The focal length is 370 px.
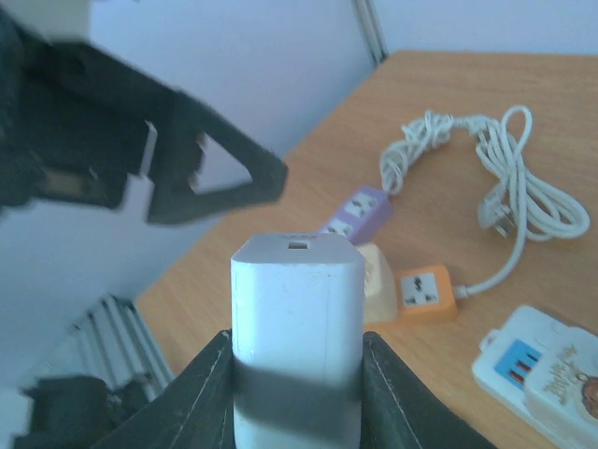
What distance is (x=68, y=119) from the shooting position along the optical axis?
14.7cm

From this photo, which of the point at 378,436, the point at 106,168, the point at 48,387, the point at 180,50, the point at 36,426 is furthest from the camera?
the point at 180,50

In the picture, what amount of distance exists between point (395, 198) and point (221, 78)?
359 mm

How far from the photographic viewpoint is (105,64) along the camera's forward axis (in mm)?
147

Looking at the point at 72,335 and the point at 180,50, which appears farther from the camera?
the point at 72,335

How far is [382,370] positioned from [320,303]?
1.8 cm

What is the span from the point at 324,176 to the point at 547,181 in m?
0.303

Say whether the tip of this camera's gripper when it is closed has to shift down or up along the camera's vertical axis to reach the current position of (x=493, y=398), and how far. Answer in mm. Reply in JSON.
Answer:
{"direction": "down", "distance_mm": 116}

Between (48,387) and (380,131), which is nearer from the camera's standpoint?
(48,387)

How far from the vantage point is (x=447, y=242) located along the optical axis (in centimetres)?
42.1

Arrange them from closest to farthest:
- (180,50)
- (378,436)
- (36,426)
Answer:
(378,436) < (36,426) < (180,50)

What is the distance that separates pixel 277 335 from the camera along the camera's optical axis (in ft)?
0.237

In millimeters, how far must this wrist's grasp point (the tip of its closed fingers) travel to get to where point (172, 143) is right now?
119

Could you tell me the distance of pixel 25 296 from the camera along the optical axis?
0.566 metres

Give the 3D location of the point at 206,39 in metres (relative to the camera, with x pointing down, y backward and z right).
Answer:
(-0.291, -0.584, -0.144)

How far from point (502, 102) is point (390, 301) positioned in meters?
0.373

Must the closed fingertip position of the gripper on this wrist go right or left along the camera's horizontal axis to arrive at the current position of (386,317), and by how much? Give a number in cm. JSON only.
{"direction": "right", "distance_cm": 8.5}

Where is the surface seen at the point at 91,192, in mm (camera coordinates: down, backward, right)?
(-13, -166, -93)

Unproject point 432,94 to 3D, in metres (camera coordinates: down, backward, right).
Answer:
(-0.213, -0.609, 0.226)

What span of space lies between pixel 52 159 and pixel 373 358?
0.471 ft

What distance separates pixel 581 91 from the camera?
18.65 inches

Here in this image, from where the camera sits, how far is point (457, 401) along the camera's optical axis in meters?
0.317

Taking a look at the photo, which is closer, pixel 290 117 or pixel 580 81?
pixel 580 81

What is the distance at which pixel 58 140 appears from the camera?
0.146 meters

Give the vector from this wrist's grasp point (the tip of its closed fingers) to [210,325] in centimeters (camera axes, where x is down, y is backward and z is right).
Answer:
(10.7, -40.6, -11.7)

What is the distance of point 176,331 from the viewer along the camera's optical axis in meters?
0.521

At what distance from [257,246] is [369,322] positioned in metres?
0.296
